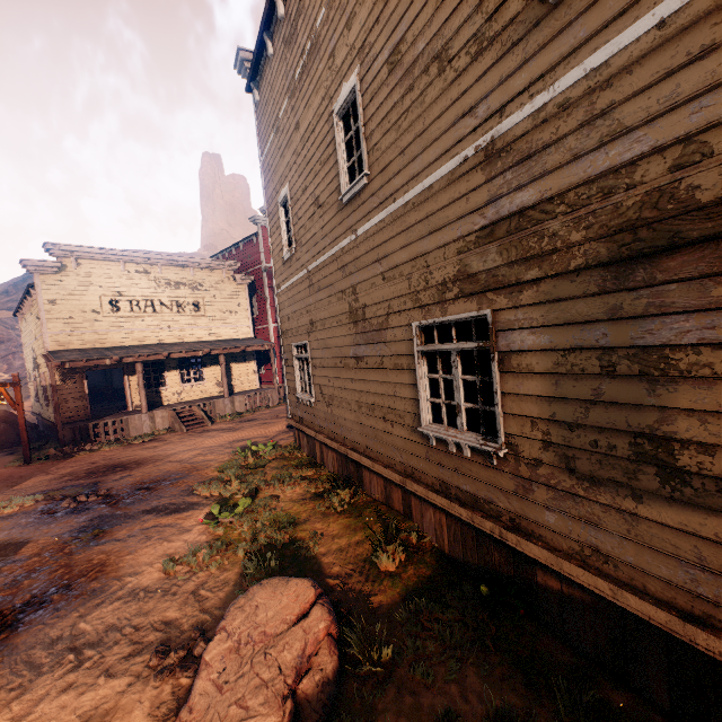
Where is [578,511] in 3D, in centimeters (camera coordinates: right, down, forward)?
(190, 132, 316)

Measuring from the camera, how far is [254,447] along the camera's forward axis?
11.0 meters

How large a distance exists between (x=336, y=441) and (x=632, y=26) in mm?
7311

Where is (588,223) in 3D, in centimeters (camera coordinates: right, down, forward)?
(177, -107, 281)

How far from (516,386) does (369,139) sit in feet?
14.3

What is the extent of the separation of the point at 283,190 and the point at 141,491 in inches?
337

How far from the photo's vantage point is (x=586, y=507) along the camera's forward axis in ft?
10.2

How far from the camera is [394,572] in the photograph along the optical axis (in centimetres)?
492

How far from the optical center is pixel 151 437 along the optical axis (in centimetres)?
1566

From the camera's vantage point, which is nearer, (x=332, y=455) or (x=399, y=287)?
(x=399, y=287)

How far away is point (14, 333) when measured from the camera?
41688mm

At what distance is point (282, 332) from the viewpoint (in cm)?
1125

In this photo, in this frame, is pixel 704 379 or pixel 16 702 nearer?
pixel 704 379

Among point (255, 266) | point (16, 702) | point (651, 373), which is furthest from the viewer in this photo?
point (255, 266)

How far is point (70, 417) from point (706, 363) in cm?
2082

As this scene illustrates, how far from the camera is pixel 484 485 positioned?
4.16 m

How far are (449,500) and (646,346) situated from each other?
9.62ft

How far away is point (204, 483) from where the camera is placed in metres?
9.11

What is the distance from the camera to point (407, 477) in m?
5.52

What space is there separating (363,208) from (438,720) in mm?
6212

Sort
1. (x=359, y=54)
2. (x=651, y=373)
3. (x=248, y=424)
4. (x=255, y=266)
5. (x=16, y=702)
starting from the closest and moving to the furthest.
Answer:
1. (x=651, y=373)
2. (x=16, y=702)
3. (x=359, y=54)
4. (x=248, y=424)
5. (x=255, y=266)

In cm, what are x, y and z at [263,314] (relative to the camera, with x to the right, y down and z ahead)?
(-663, -318, 2452)

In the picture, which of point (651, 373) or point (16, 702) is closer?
point (651, 373)
